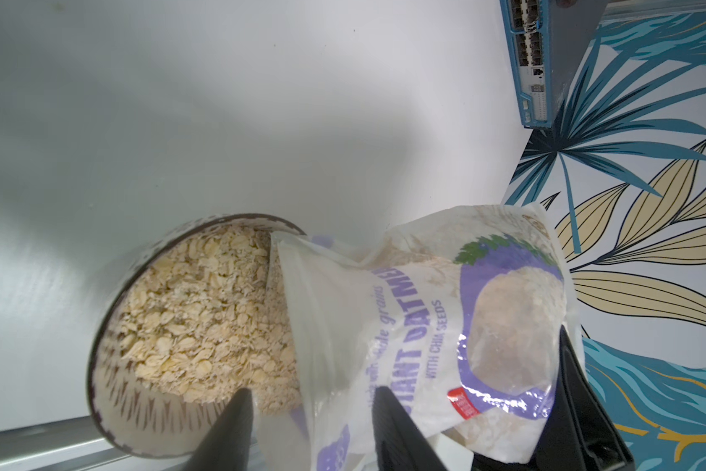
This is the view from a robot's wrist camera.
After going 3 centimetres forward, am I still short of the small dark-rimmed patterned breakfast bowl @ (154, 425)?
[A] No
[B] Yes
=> [A]
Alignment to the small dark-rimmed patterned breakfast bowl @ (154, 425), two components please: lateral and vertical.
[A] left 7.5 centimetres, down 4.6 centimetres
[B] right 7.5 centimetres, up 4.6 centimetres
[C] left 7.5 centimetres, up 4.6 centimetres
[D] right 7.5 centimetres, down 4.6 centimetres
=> [A]
